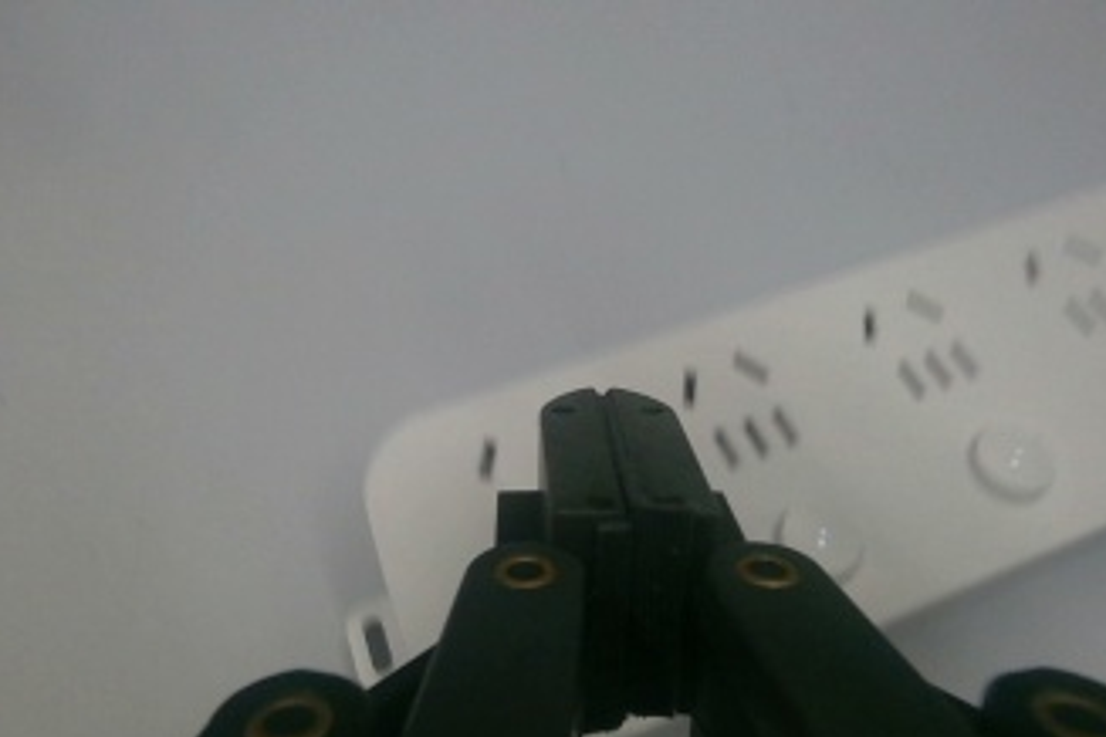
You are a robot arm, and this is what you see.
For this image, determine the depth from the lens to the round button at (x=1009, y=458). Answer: 13.7 cm
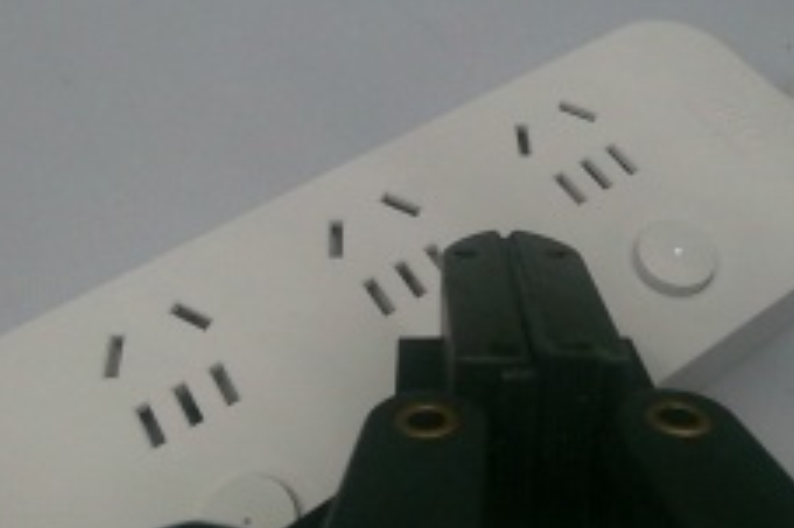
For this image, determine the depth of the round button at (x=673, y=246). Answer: 13.7 cm
